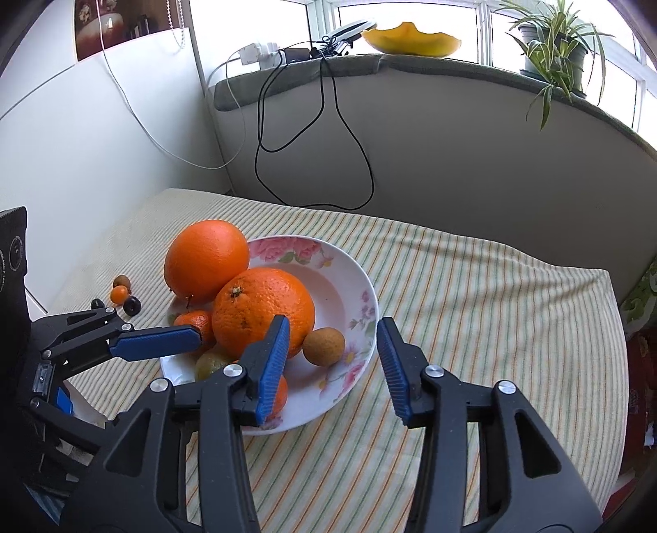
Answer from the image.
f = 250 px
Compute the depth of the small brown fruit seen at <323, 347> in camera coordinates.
approx. 14.6 cm

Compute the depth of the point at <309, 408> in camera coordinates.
approx. 12.7 cm

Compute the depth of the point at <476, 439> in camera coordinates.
approx. 11.3 cm

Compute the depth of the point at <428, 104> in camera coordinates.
approx. 32.7 cm

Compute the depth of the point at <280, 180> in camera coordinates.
approx. 57.4 cm

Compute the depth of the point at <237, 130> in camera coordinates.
approx. 52.1 cm

